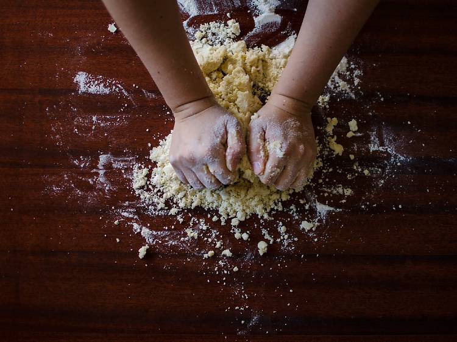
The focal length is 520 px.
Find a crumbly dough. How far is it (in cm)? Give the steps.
Pixel: (241, 102)
Endpoints: (201, 206), (261, 45)
Apparent size = sqrt((261 - 201)^2 + (206 - 45)^2) = 172 px
Actual size: about 21.0 cm
Depth = focal length * actual size / apparent size = 520 * 21.0 / 172 = 63.5 cm
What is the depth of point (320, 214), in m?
0.642
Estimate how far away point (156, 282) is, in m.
0.630
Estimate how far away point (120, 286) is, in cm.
62.8
